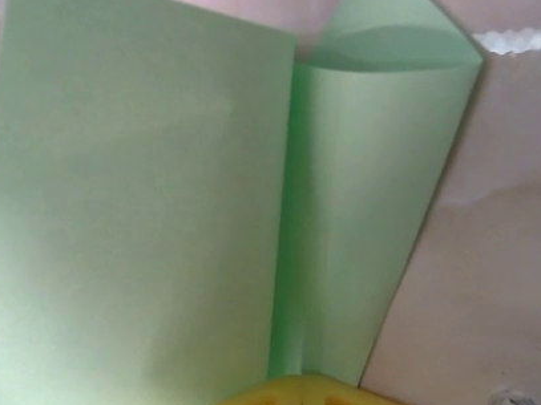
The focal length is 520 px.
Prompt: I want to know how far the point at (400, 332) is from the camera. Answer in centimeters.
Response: Roughly 7.2 centimeters.

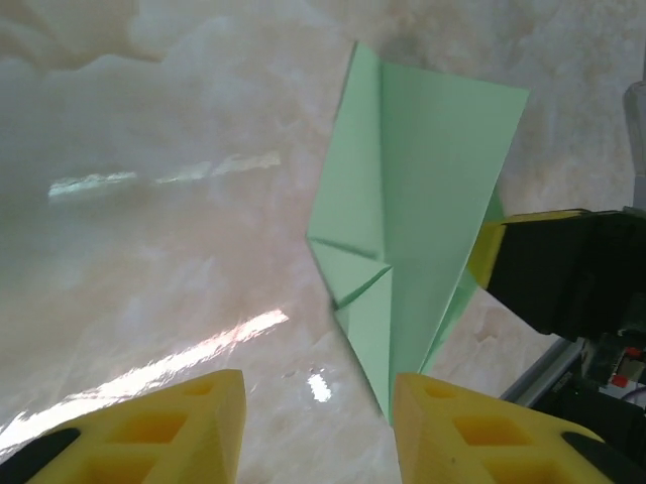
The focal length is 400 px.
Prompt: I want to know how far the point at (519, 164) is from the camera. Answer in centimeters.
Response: Roughly 30.4 centimeters.

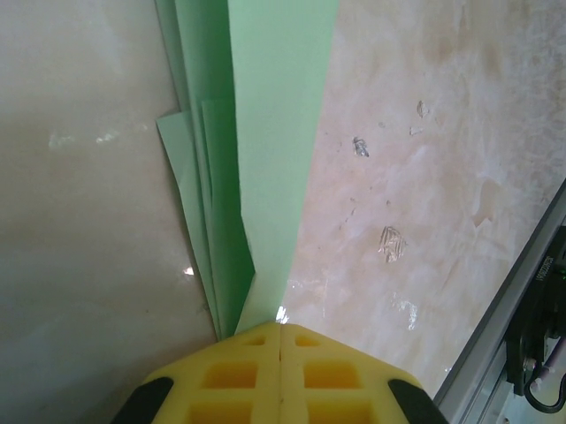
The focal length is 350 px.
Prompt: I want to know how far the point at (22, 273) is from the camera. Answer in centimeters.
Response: Roughly 5.7 centimeters.

